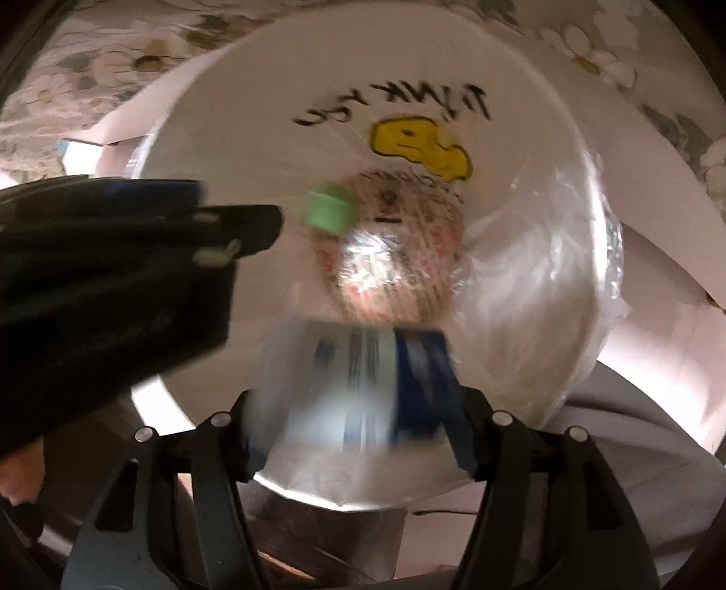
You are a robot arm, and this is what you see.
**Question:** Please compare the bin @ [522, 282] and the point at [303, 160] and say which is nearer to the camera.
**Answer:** the bin @ [522, 282]

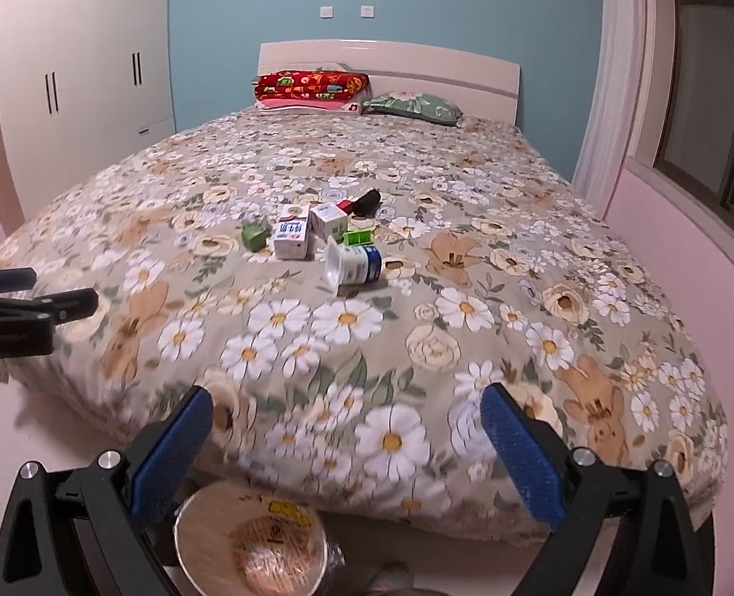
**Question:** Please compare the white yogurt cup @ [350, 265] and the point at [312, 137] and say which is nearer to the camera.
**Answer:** the white yogurt cup @ [350, 265]

